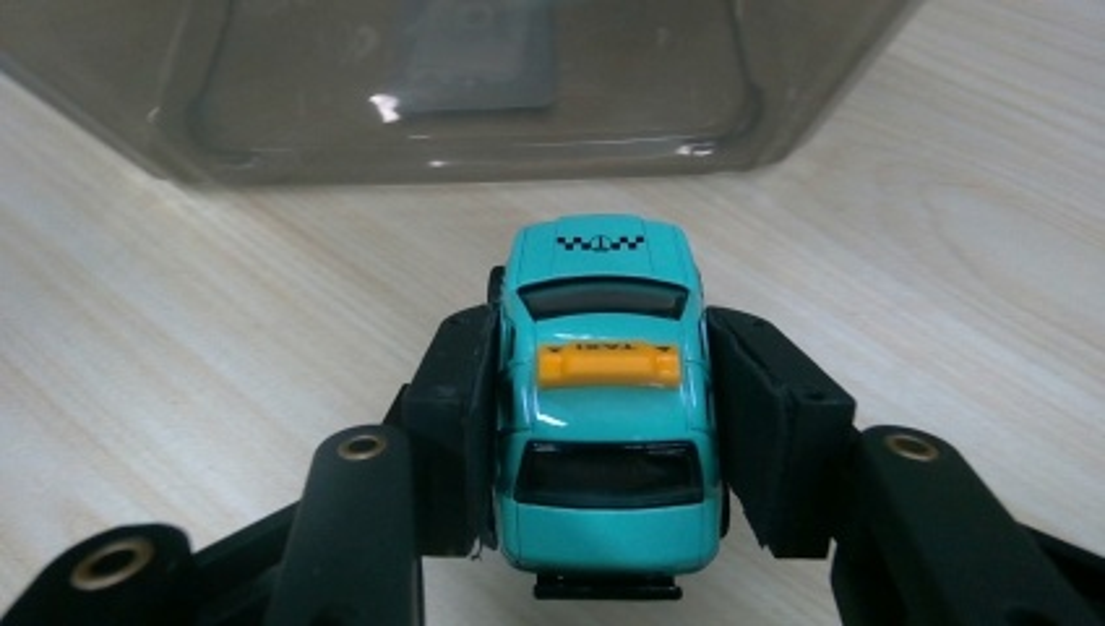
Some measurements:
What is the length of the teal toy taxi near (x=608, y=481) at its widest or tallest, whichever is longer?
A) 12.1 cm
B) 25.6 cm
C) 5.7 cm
C
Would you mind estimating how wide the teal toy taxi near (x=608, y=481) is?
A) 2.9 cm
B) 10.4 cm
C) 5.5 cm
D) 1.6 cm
A
